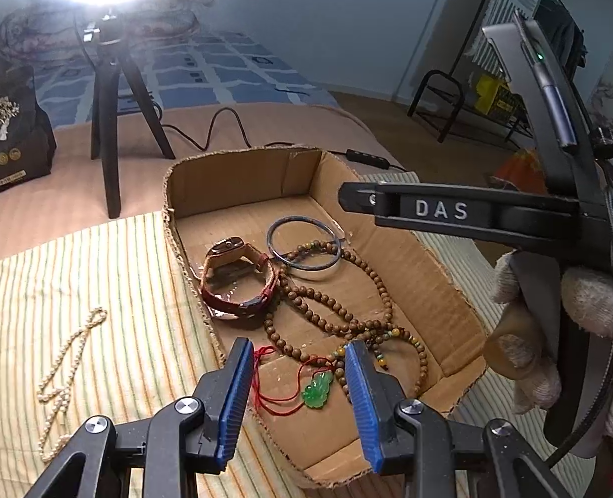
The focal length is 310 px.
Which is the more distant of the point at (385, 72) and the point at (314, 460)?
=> The point at (385, 72).
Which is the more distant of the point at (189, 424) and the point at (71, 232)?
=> The point at (71, 232).
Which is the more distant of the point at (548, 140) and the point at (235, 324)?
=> The point at (235, 324).
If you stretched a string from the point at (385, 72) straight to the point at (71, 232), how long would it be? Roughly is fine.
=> 2032 millimeters.
